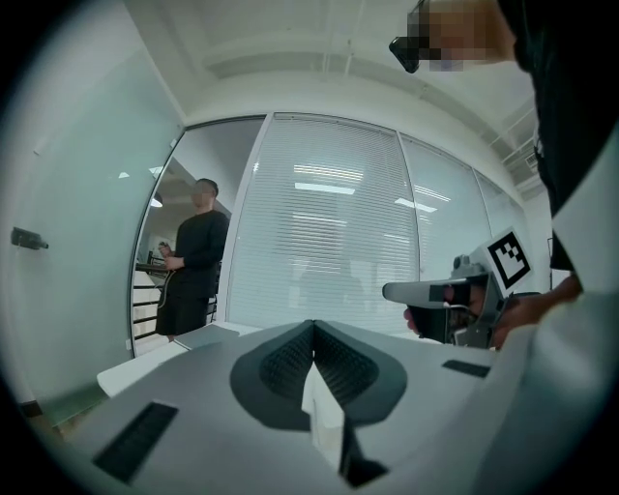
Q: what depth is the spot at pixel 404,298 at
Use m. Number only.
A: 0.158
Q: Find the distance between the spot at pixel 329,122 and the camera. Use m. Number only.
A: 0.940
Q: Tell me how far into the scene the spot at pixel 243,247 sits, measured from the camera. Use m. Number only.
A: 0.739
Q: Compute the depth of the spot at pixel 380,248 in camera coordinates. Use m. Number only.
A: 0.759
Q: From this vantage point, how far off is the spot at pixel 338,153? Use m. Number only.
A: 0.875
